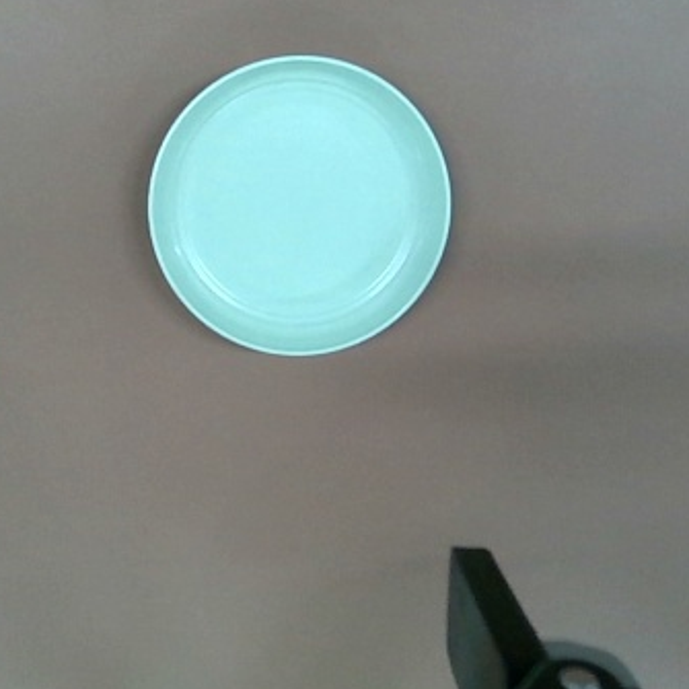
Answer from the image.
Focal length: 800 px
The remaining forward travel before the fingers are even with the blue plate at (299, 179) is 39 centimetres.
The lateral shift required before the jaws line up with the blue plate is 3 centimetres to the right.
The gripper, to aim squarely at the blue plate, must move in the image up.
